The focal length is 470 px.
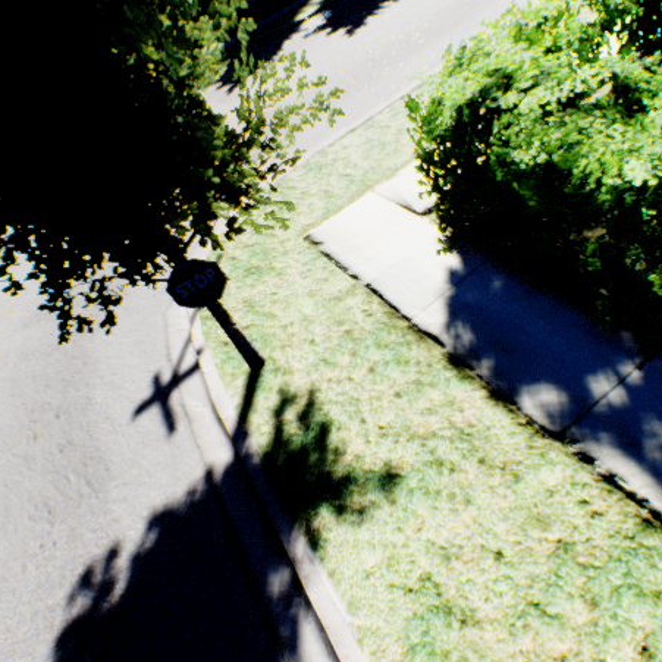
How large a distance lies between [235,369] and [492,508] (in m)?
3.00

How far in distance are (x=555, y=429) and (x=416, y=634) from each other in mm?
1713

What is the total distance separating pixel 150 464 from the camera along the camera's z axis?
5065 millimetres

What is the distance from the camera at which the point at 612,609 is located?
291 centimetres

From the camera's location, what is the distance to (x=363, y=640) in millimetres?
3293

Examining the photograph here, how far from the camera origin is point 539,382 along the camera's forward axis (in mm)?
3925

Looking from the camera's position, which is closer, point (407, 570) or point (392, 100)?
point (407, 570)

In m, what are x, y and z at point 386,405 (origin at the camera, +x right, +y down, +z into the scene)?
(0.50, 0.65, 4.31)

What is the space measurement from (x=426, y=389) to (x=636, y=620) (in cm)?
200

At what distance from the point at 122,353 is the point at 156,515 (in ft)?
8.53

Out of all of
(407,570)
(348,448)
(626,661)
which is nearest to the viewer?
(626,661)

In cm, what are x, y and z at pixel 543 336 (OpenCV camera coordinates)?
(188, 3, 417)

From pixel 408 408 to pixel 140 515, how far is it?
9.08 ft

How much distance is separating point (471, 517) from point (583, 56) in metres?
3.66

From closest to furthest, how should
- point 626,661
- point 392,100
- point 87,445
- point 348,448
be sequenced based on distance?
point 626,661
point 348,448
point 87,445
point 392,100

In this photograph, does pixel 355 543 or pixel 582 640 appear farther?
pixel 355 543

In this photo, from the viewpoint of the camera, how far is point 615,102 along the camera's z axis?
340 cm

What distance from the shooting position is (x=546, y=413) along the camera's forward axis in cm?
375

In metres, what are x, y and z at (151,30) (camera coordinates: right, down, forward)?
(-0.67, -1.13, 1.65)

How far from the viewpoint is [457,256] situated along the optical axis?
5173mm

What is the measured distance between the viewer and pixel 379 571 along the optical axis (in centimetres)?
351

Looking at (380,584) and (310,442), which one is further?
(310,442)

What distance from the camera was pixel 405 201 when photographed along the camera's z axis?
6.16 meters
